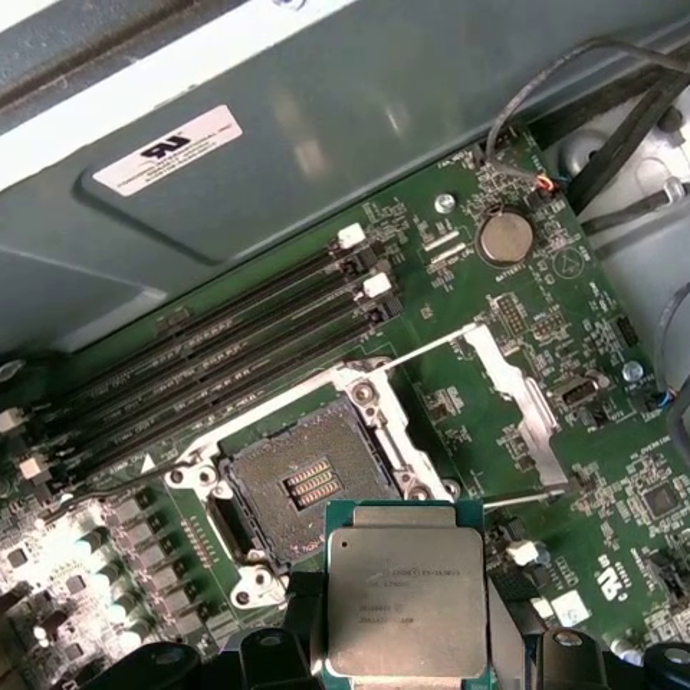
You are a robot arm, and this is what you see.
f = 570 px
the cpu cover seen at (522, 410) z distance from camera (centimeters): 23
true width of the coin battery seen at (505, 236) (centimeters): 2
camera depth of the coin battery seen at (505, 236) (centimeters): 22
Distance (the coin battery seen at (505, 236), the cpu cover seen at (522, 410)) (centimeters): 7
